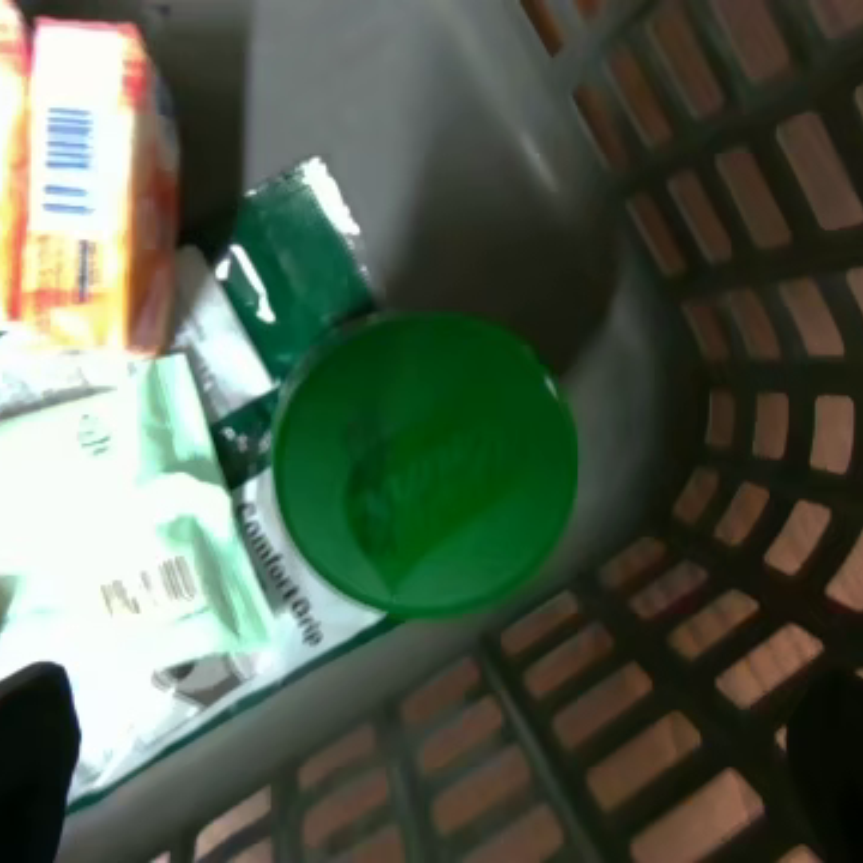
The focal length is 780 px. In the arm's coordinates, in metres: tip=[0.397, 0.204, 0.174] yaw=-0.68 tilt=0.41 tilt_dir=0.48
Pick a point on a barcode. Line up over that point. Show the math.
Barcode: pixel (161, 588)
Where the gripper would land: (370, 570)
Offset right in the picture ≈ -0.051 m
Offset up in the picture ≈ -0.019 m
Picture right, in the arm's axes = (cos(yaw), sin(yaw)) = (cos(-0.68), sin(-0.68)) = (0.778, -0.629)
Picture up, in the arm's axes = (-sin(yaw), cos(yaw)) = (0.629, 0.778)
Move = offset right × picture right + offset up × picture up = -0.051 × (0.778, -0.629) + (-0.019) × (0.629, 0.778) = (-0.052, 0.017) m
New position = tip + move = (0.397, 0.204) + (-0.052, 0.017) = (0.345, 0.221) m
Distance to move = √((-0.052)² + 0.017²) = 0.055 m
Already lined up (within 0.02 m)? 0.055 ≥ 0.02, so no
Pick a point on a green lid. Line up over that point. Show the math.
Green lid: pixel (427, 442)
Where the gripper would land: (370, 570)
Offset right in the picture ≈ 0.013 m
Offset up in the picture ≈ 0.026 m
Picture right, in the arm's axes = (cos(yaw), sin(yaw)) = (cos(-0.68), sin(-0.68)) = (0.778, -0.629)
Picture up, in the arm's axes = (-sin(yaw), cos(yaw)) = (0.629, 0.778)
Move = offset right × picture right + offset up × picture up = 0.013 × (0.778, -0.629) + 0.026 × (0.629, 0.778) = (0.026, 0.012) m
New position = tip + move = (0.397, 0.204) + (0.026, 0.012) = (0.423, 0.216) m
Distance to move = √(0.026² + 0.012²) = 0.029 m
Already lined up (within 0.02 m)? 0.029 ≥ 0.02, so no
